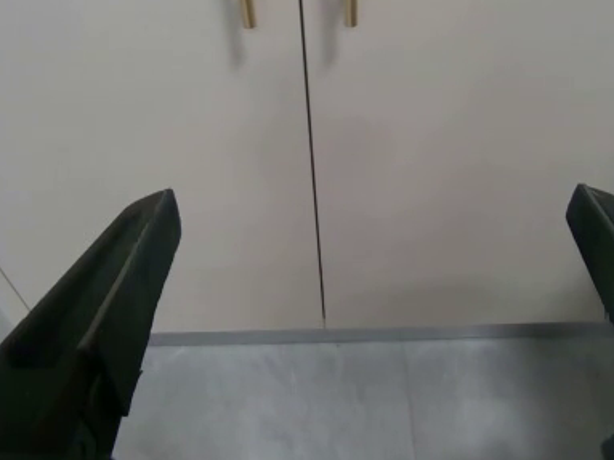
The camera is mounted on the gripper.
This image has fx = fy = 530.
cabinet doors pixel ... (470, 111)
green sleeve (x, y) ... Green sleeve not found.
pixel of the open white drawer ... No open white drawer in this image.
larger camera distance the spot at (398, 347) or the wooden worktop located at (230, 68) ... Not in view.
